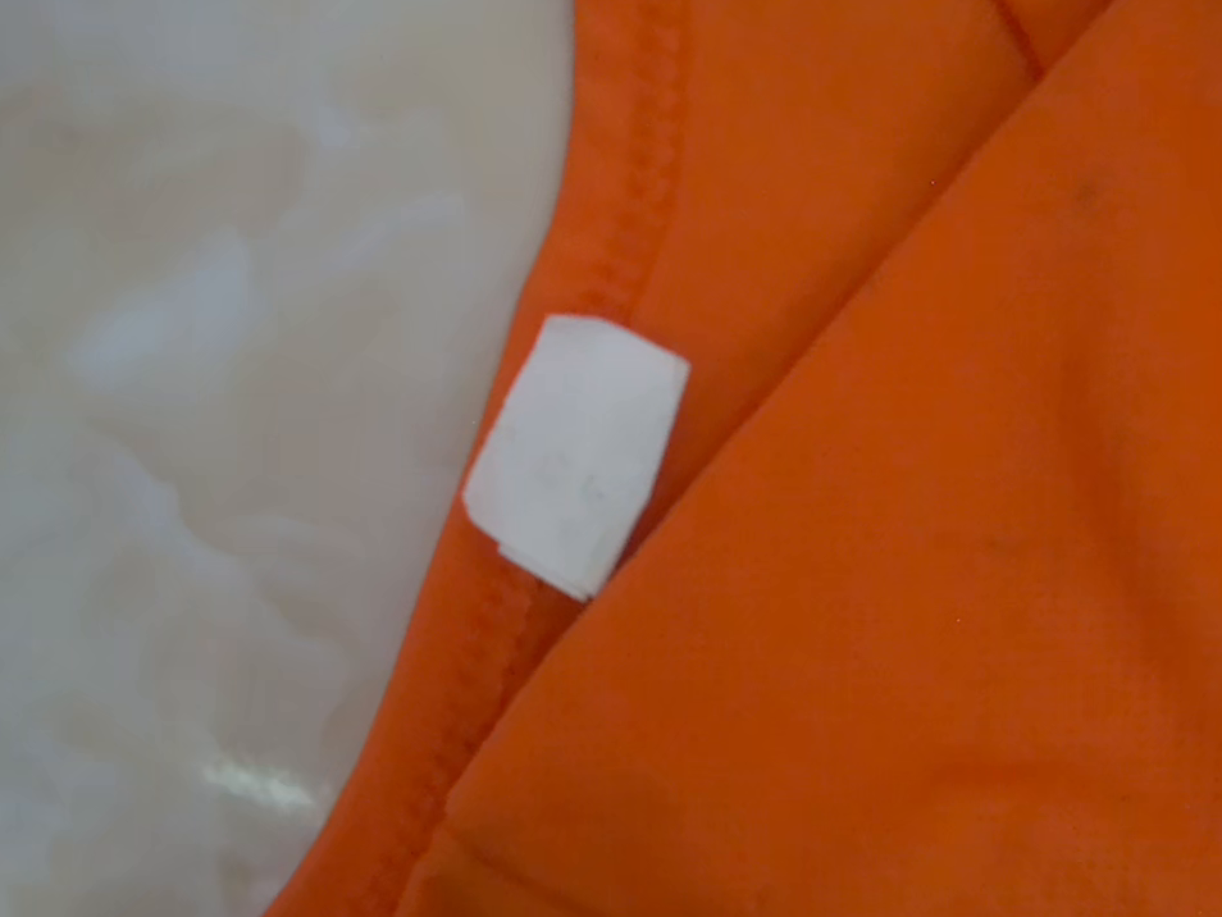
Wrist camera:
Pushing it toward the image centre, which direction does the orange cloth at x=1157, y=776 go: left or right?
left
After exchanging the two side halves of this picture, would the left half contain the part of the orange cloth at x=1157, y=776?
yes
